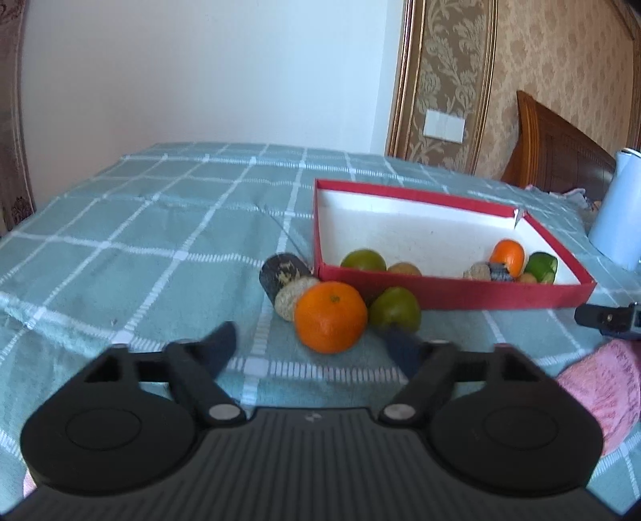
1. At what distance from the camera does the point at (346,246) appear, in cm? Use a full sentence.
Measured from the camera, the point at (346,246) is 27.3 cm away.
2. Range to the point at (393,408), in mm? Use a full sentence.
Looking through the camera, the point at (393,408) is about 62 mm away.
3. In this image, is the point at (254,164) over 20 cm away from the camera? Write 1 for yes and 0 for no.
1
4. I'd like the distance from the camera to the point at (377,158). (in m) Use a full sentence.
In this image, the depth of the point at (377,158) is roughly 0.623 m.
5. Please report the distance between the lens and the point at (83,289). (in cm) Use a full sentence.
Looking through the camera, the point at (83,289) is about 18.0 cm away.
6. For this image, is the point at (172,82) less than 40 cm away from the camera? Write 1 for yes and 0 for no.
0
